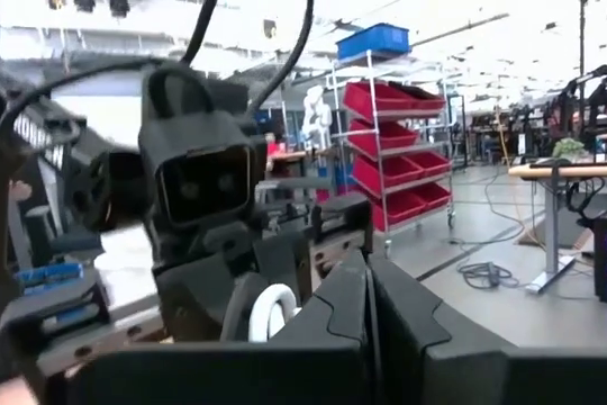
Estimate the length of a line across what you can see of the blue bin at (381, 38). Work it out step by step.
True size: about 60.4 cm
Opposite edges: (337, 43), (408, 38)
Size in the image = sqrt((408 - 337)^2 + (43 - 38)^2) = 71 px
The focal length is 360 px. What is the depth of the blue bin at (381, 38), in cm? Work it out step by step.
Depth = focal length * true size / size in the image = 360 * 60.4 / 71 = 306.3 cm
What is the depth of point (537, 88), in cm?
486.2
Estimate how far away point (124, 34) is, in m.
4.29
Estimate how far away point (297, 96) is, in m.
5.32
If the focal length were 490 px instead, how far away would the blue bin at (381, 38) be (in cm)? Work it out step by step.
Depth = focal length * true size / size in the image = 490 * 60.4 / 71 = 416.8 cm
